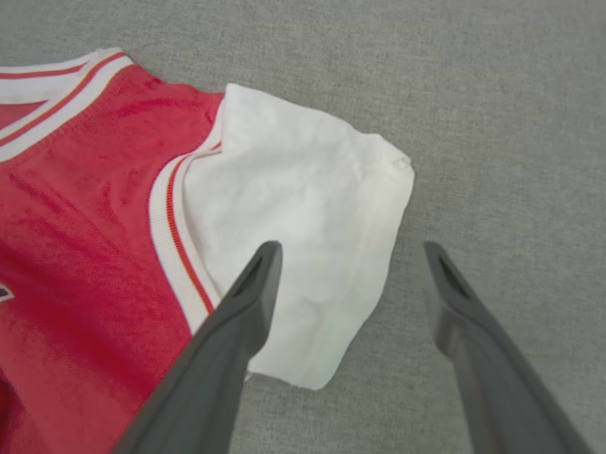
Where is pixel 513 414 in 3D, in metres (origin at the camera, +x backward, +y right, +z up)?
(-0.056, 0.038, -0.034)

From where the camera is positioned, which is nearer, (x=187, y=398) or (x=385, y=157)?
(x=187, y=398)

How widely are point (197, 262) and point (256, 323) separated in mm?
82

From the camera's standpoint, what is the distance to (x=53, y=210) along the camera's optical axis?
180 millimetres

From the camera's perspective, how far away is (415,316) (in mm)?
165

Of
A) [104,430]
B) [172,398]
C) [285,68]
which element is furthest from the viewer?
[285,68]

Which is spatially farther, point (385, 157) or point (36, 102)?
point (36, 102)

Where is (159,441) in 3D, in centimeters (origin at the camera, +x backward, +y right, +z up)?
(-5.7, -2.3, -3.5)

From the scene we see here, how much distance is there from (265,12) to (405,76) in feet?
0.308

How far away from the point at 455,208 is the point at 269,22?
15.5 centimetres

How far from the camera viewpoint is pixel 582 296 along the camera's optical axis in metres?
0.162

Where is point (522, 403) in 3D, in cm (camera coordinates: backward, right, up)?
(-5.6, 4.0, -3.2)

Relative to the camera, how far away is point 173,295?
0.161 m

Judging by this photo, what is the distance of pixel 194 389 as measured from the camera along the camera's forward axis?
0.211 ft

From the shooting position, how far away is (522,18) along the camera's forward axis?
204mm

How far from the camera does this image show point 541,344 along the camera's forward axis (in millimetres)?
159

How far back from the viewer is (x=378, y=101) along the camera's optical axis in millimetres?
190

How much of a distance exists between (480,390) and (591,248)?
162 mm

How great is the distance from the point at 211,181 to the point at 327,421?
0.125m

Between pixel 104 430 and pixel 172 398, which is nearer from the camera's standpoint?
pixel 172 398

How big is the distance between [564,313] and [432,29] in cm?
18.1

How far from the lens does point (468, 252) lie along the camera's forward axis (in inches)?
6.67

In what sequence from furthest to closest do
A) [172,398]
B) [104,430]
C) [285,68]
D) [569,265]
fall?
[285,68] → [569,265] → [104,430] → [172,398]
